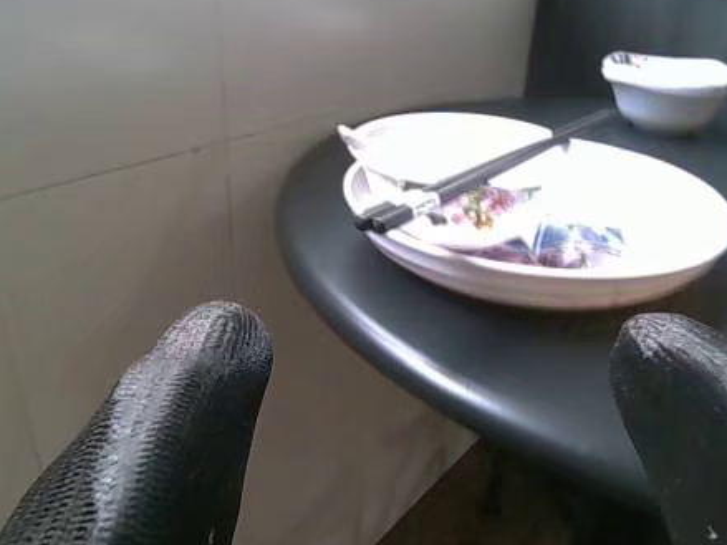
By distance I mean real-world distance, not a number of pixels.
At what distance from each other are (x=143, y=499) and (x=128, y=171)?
0.45 meters

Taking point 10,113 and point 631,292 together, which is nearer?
point 631,292

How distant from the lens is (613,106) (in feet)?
2.52

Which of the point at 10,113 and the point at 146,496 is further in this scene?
the point at 10,113

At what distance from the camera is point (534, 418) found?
0.865 feet

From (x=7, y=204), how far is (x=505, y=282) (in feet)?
1.01

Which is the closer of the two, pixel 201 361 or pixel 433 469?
pixel 201 361

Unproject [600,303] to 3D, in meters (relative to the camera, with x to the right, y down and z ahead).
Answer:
(0.112, 0.015, 0.310)

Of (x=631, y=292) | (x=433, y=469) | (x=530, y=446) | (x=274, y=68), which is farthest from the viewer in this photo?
(x=433, y=469)

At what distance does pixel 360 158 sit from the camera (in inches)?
14.27

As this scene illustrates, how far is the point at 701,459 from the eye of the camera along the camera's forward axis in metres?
0.08

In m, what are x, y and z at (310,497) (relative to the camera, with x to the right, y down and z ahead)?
(-0.064, 0.276, 0.826)

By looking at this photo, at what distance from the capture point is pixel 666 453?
0.284 feet

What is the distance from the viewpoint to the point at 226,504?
0.08 m

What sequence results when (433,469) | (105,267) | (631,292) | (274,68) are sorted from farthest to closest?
(433,469) → (274,68) → (105,267) → (631,292)

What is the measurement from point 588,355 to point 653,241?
0.12 m

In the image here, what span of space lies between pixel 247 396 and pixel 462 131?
37.5 centimetres

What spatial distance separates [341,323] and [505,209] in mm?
104

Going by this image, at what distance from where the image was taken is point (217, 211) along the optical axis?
55.2cm

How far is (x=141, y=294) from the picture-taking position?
1.705 ft

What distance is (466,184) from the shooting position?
12.48 inches

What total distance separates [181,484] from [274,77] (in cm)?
52.0

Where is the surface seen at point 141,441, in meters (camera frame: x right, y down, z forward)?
(-0.022, 0.017, 0.068)
